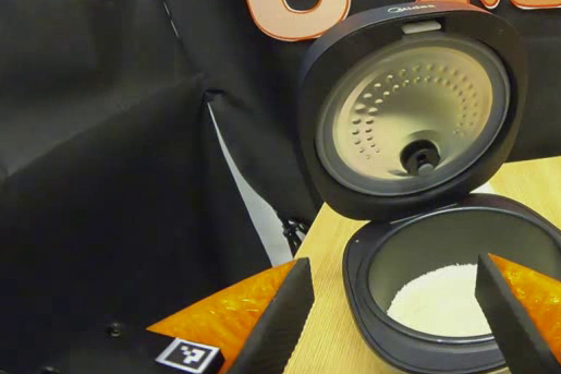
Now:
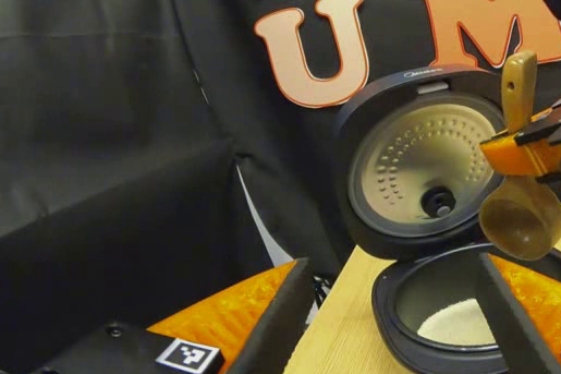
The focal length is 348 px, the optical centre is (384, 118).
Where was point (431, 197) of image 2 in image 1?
[413, 153]
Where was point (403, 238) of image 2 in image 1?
[378, 197]
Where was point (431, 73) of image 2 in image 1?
[420, 10]
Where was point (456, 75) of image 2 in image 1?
[447, 14]
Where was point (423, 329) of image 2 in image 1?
[396, 306]
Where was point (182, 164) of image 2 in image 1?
[149, 107]
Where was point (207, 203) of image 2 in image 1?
[176, 147]
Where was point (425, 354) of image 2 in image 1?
[401, 344]
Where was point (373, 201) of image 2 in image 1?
[346, 154]
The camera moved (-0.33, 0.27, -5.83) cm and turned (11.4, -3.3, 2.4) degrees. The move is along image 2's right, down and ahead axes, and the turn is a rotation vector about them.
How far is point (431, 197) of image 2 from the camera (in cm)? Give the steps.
Same point in image 1: (413, 153)
Lens distortion: too large to triangulate
Depth ~ 41.5 cm
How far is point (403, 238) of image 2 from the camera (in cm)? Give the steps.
Same point in image 1: (378, 197)
Lens distortion: too large to triangulate
Depth ~ 41.6 cm
